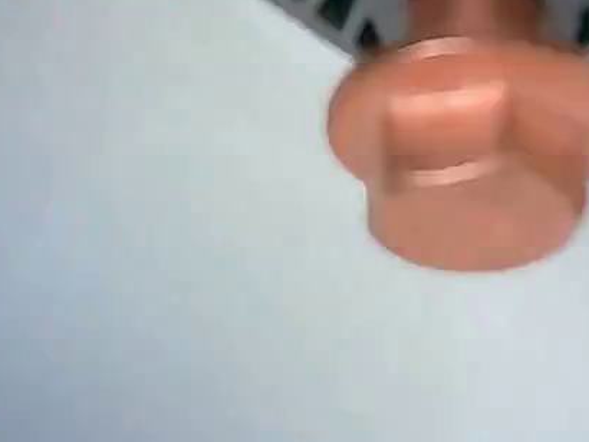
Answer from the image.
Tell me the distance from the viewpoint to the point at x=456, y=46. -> 6.8 cm
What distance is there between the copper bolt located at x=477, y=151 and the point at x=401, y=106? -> 1.0 cm
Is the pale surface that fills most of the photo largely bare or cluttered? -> The pale surface is largely bare.
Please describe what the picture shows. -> The picture shows a smooth, copper-coloured object with rounded and flat faces at the upper right, in front of a plain pale surface, with part of a grey and dark patterned item along the top edge.
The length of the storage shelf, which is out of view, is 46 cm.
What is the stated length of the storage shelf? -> The stated length of the storage shelf is 46 cm.
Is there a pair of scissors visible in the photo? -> No, there is no pair of scissors visible in the photo.
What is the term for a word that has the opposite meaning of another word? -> An antonym
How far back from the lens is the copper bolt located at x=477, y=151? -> 7.0 cm
